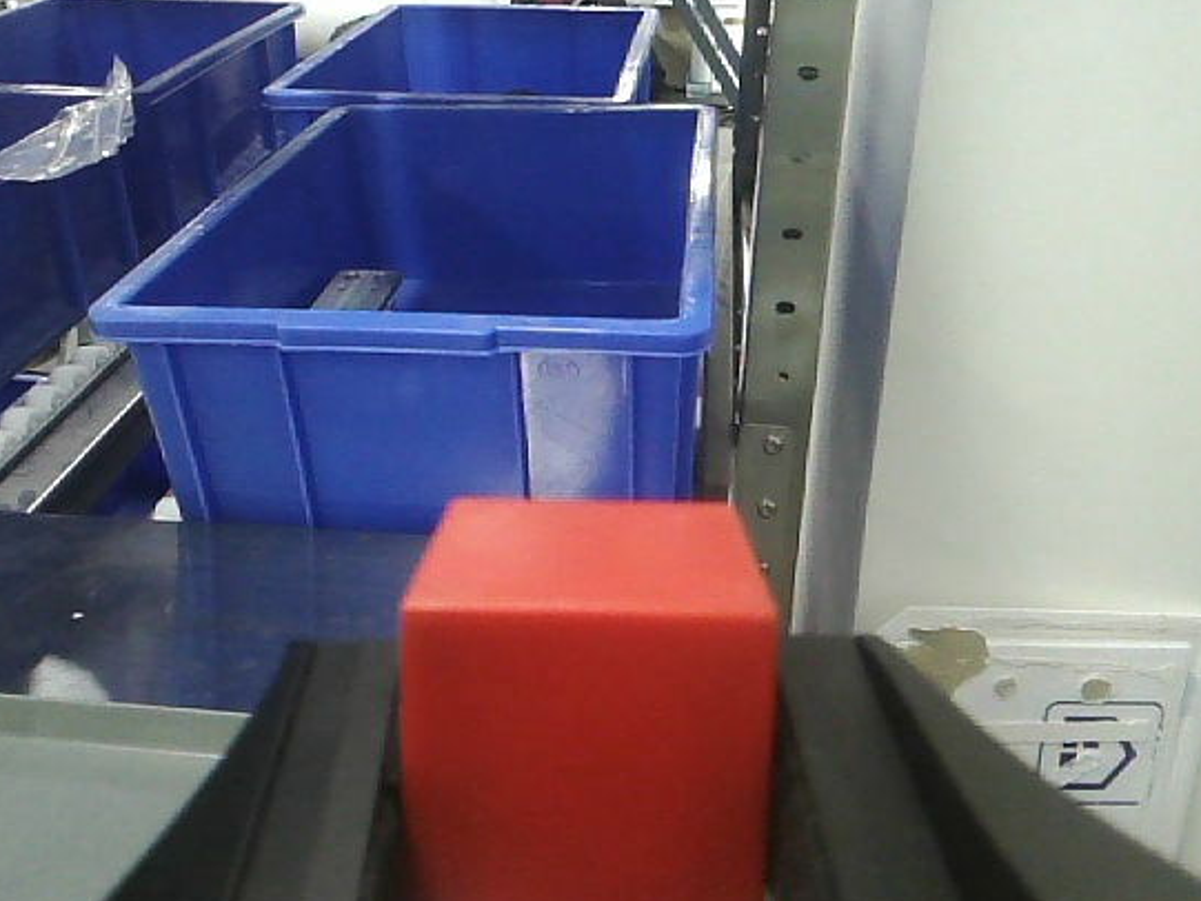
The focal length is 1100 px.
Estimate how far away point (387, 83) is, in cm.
131.9
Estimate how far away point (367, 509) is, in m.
0.67
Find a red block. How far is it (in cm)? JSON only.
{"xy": [591, 640], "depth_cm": 9.0}
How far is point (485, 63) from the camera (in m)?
1.41
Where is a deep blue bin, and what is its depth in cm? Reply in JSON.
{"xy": [434, 54], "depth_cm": 141.4}
